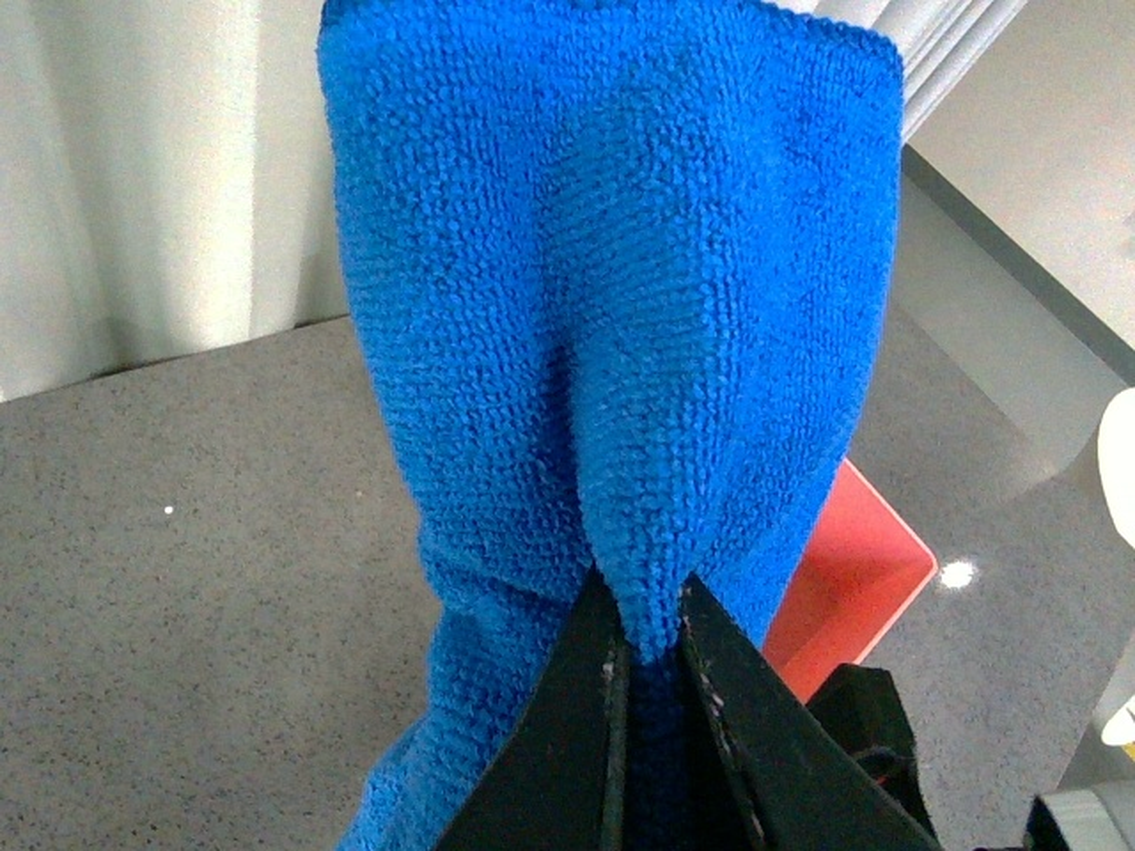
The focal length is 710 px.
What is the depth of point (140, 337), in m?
0.532
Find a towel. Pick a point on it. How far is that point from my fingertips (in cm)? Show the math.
Where the fingertips would meet: pixel (629, 584), depth ≈ 10.2 cm
Towel: pixel (616, 208), depth ≈ 9.5 cm
Ahead = object depth - fingertip depth = 9.5 - 10.2 = -0.7 cm
Right of the fingertips ≈ -0.2 cm
Down from the fingertips ≈ -5.2 cm
Straight-line distance = sqrt(ahead^2 + right^2 + down^2) = sqrt((-0.7)^2 + (-0.2)^2 + (-5.2)^2) = 5.3 cm
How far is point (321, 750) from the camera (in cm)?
41.8
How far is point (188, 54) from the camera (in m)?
0.352
